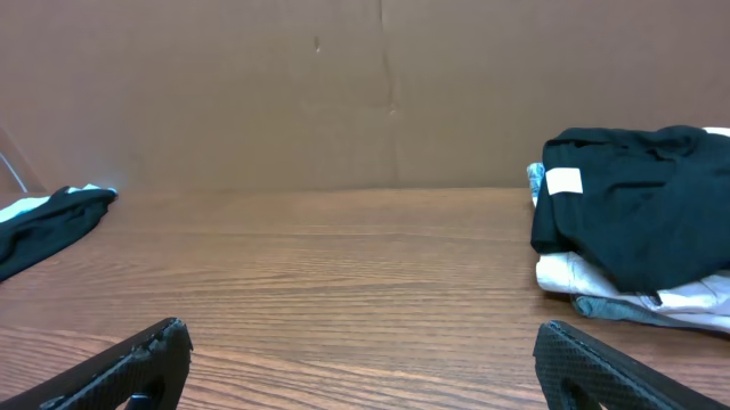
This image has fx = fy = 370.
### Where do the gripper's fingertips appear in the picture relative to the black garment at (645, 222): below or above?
below

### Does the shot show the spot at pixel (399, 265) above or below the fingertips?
above

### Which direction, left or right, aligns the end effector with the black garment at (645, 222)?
right

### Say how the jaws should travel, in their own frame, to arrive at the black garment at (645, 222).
0.227 m right, 0.065 m down and 0.192 m forward

